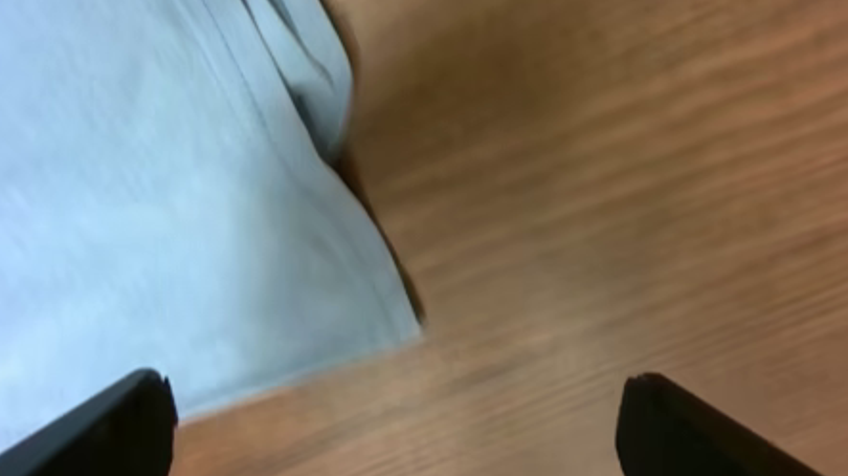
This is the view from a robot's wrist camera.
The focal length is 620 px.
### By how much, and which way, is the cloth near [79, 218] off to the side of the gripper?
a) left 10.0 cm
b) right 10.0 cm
a) left 10.0 cm

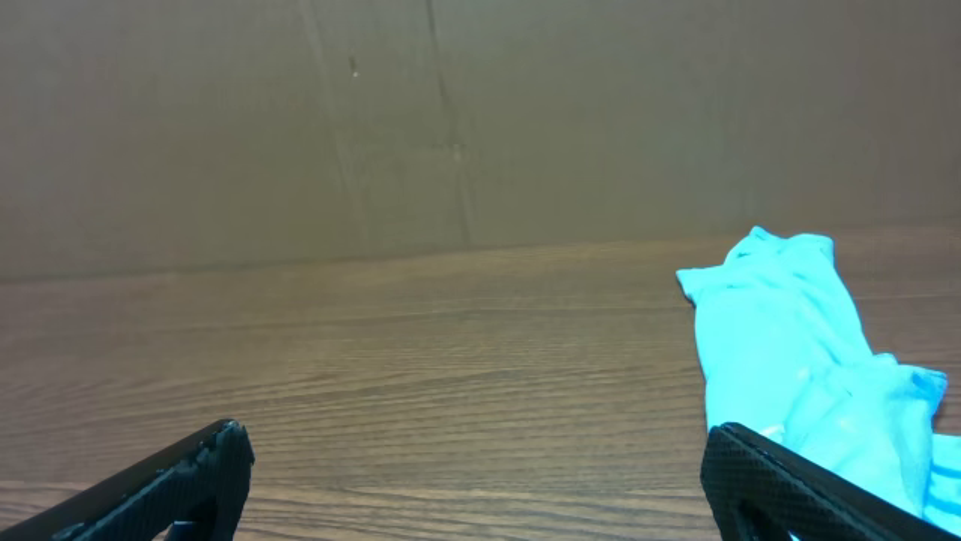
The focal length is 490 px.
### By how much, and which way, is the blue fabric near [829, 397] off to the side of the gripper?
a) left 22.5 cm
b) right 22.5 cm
b) right 22.5 cm

